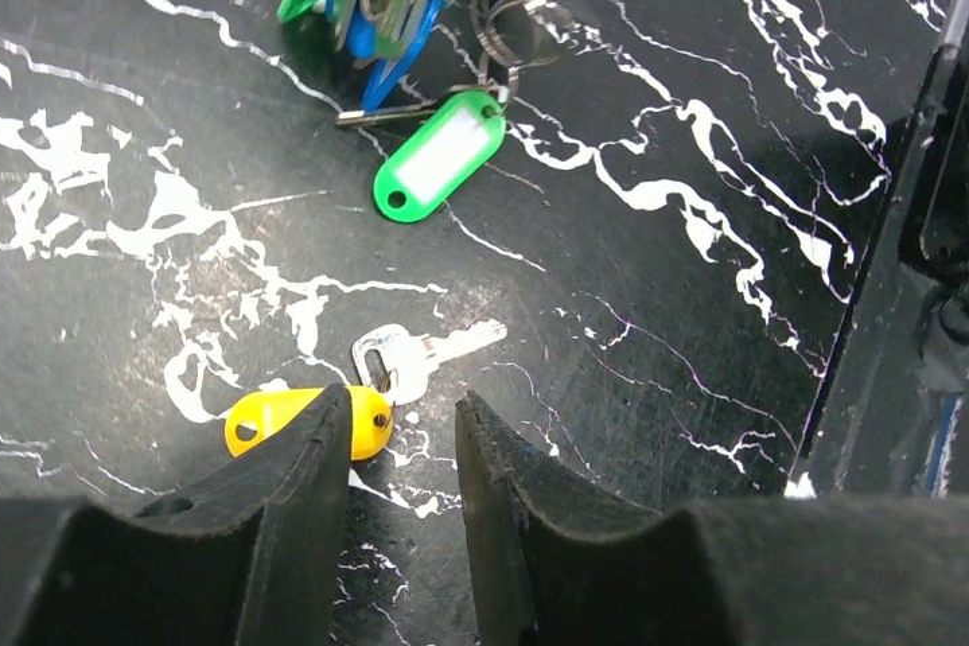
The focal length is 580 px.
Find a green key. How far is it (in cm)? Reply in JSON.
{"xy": [451, 147], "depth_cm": 18.1}
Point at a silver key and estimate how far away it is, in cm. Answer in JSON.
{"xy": [415, 355], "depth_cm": 18.8}
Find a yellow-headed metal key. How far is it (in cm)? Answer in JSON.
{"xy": [264, 411], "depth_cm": 16.5}
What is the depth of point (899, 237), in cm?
26.9
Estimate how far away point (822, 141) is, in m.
0.262
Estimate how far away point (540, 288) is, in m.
0.206
